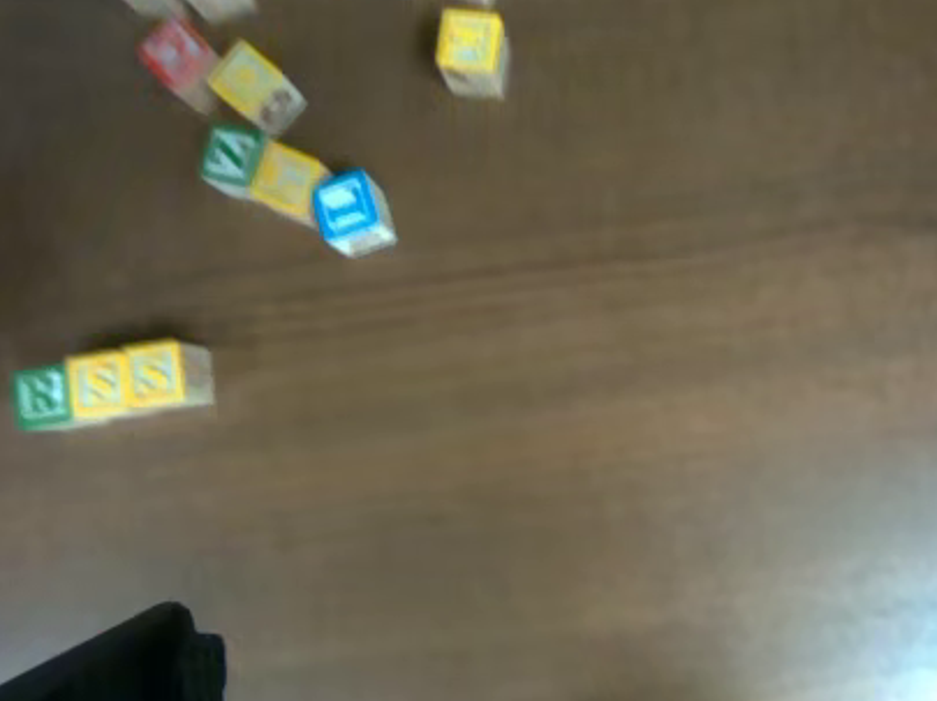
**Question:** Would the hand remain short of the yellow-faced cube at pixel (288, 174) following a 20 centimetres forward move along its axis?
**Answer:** Yep.

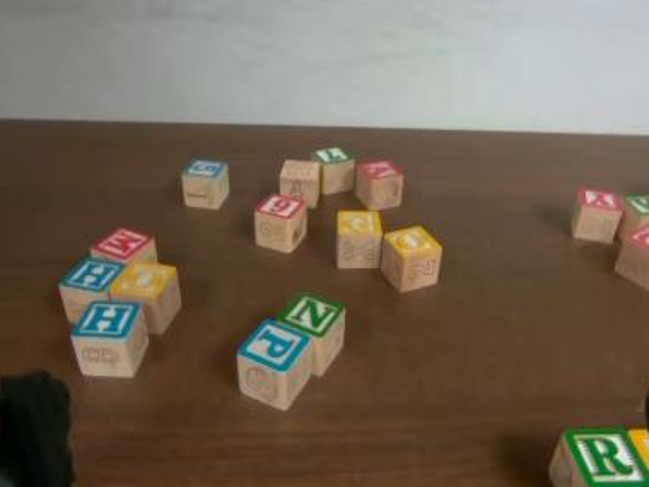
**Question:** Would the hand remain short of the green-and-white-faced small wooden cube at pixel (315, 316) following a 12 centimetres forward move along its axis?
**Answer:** Yep.

